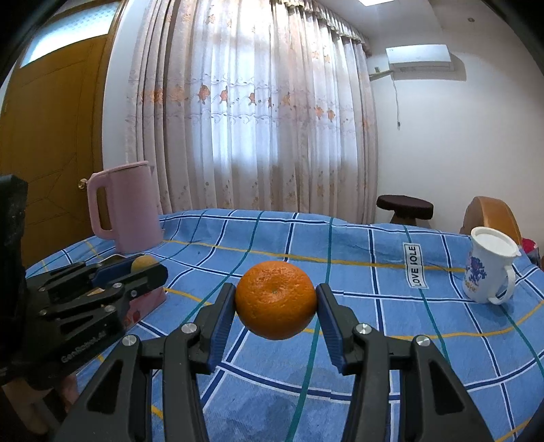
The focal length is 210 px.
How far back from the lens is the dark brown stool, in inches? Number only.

64.4

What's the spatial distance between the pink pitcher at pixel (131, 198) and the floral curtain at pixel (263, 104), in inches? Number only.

45.6

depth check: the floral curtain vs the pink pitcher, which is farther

floral curtain

